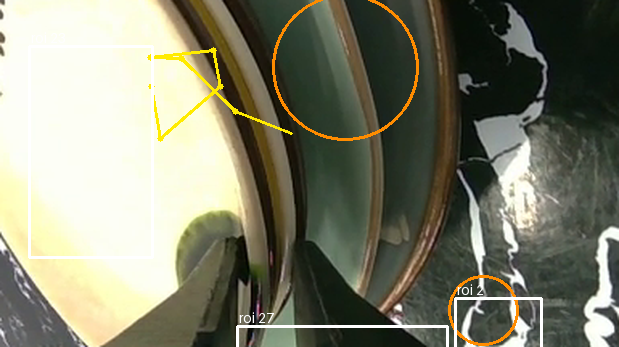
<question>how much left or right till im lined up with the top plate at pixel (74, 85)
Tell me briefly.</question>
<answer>Roughly 5.4 centimeters to the left for the top plate at pixel (74, 85).</answer>
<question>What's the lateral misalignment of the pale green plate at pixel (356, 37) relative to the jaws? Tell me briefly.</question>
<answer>It comes to 1.9 centimeters to the right.</answer>
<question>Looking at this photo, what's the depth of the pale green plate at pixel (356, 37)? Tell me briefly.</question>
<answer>Looks like 12.7 centimeters.</answer>
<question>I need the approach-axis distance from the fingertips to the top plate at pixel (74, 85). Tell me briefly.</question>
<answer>About 5.3 centimeters.</answer>
